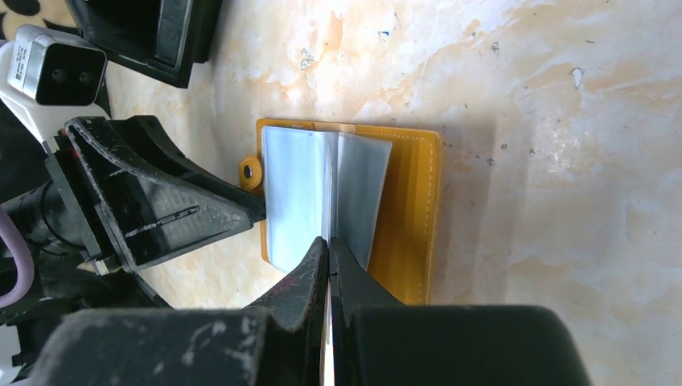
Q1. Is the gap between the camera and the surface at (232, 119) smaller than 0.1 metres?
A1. No.

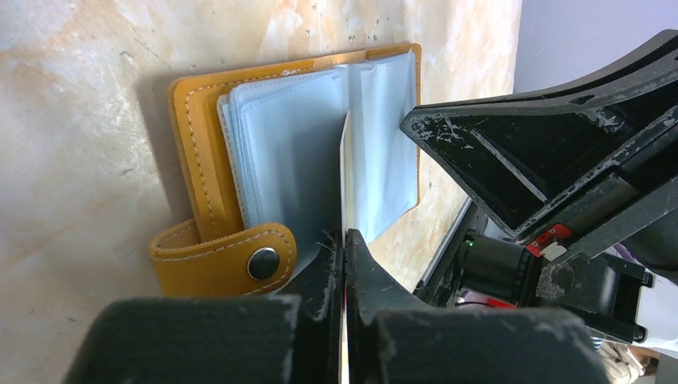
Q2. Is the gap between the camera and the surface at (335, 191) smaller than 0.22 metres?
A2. Yes.

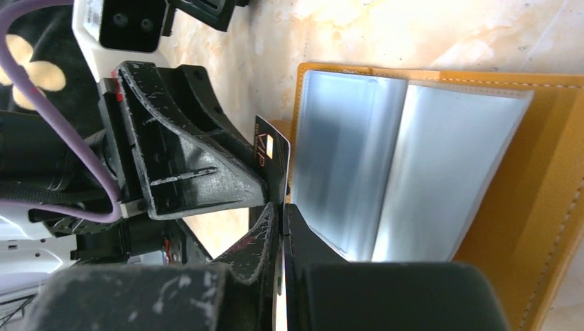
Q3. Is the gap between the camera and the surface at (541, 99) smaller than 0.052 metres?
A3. No.

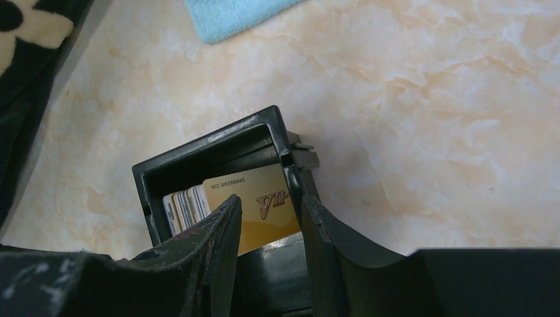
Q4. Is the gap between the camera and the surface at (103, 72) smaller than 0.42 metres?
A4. Yes.

